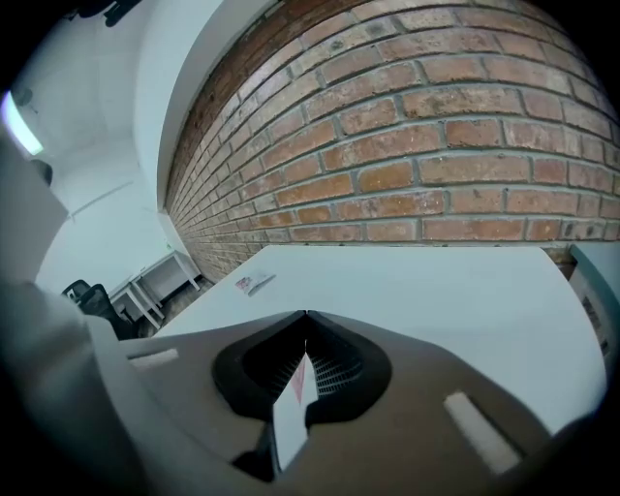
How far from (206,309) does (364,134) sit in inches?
19.56

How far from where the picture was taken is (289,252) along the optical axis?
1.419 feet

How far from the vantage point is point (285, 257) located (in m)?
0.411

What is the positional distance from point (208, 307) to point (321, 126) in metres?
0.472

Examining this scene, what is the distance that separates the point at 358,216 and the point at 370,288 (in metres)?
0.159

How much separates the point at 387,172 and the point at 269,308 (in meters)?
0.331

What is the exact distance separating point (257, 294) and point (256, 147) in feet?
1.268

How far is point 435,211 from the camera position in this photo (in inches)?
8.55

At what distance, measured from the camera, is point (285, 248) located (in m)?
0.469

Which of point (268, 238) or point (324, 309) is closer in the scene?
point (324, 309)

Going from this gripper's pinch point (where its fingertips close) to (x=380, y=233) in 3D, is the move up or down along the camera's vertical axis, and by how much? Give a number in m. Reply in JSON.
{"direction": "up", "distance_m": 0.075}

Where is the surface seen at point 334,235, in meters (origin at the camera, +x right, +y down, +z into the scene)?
(0.068, -0.020, 0.372)

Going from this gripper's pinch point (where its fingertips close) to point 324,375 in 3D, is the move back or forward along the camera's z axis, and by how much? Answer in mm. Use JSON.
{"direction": "back", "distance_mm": 26}

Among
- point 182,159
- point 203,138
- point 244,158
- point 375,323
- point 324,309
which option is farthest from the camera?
point 182,159

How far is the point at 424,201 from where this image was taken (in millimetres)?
221

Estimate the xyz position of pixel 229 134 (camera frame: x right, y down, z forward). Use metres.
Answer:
(-0.261, -0.361, 0.379)

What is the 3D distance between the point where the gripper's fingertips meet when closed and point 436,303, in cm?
19.3

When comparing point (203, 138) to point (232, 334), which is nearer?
point (232, 334)

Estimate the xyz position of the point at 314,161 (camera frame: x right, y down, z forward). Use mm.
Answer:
(13, -183, 298)

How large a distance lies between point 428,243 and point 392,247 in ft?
0.251

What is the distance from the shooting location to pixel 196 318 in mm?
264

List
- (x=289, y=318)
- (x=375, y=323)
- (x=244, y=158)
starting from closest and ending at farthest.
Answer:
(x=289, y=318) < (x=375, y=323) < (x=244, y=158)

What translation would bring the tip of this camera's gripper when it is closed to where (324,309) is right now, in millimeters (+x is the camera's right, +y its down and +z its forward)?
(32, 51, 111)

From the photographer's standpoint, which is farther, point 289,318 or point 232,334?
point 289,318

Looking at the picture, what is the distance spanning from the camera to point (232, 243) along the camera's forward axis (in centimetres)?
74.5

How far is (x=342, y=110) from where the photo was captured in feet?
0.700

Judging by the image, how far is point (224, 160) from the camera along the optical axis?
0.454 m
